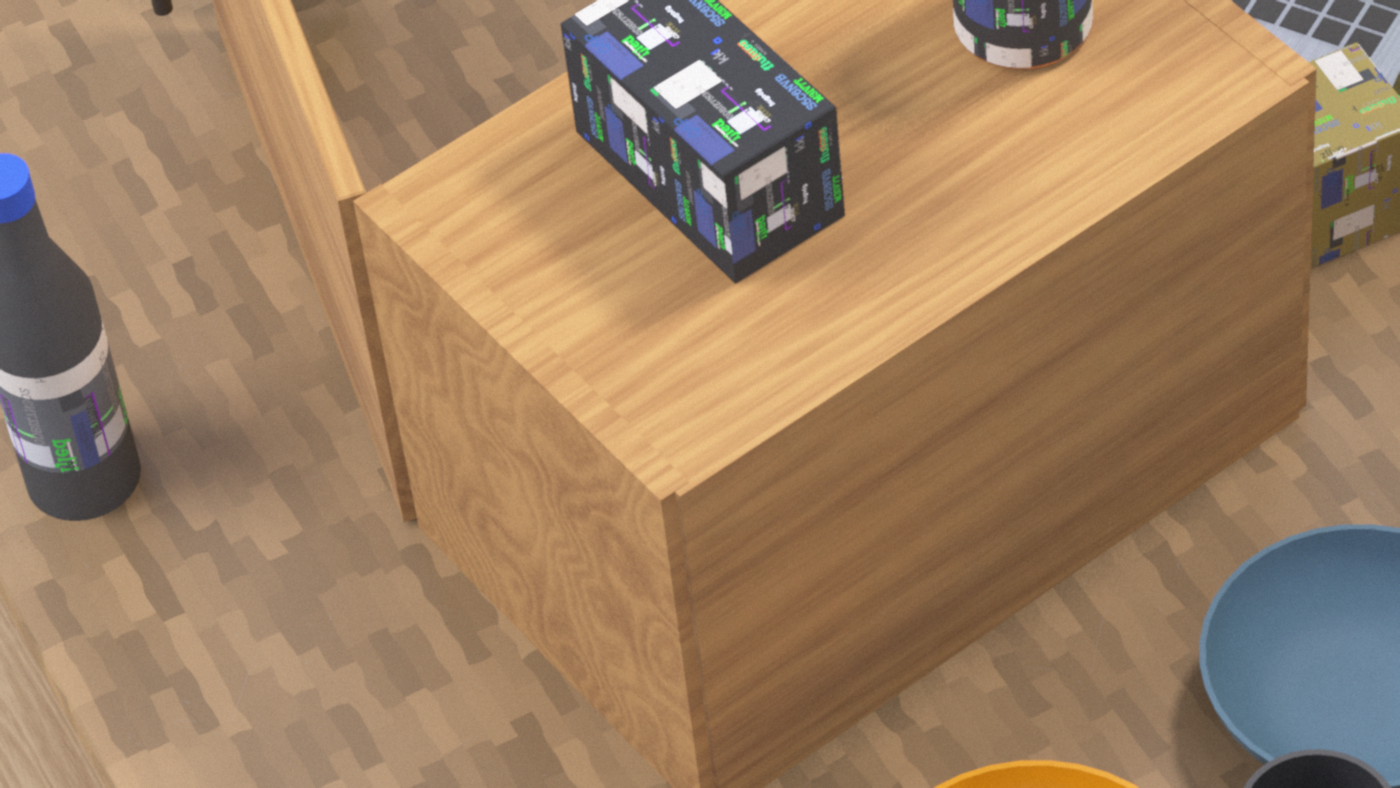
Of pixel [365, 172] and pixel [1067, 102], the one nearer the lens is pixel [1067, 102].
The actual distance between pixel [365, 172] and pixel [1067, 102] is close to 50 cm.
The real-world distance between the box seen at [706, 126] and pixel [458, 219] is approximately 14 cm.
The scene depth at the box seen at [706, 126] is 214 cm.
Pixel [8, 309] lies at roughly 233 cm from the camera.
Relative to the camera, pixel [458, 219] sits at a depth of 222 cm.
